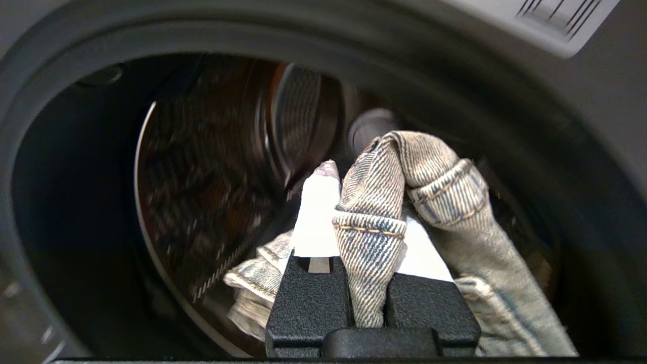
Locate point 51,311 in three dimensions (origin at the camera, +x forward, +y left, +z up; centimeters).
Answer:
(28.5, 24.2, -11.4)

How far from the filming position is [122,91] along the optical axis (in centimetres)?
27.0

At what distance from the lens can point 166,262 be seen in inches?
15.98

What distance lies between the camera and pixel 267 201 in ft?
2.449

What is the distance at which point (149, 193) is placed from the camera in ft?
1.327

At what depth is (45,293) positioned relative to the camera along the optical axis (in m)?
0.280

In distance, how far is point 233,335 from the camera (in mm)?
420

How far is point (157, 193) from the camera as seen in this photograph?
1.389ft

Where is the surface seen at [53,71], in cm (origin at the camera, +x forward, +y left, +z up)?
(20.7, 17.4, 7.2)

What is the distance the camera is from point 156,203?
41.9 centimetres

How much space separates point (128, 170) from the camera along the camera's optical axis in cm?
36.0

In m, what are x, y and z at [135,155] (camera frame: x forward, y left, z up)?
(0.366, 0.213, 0.030)
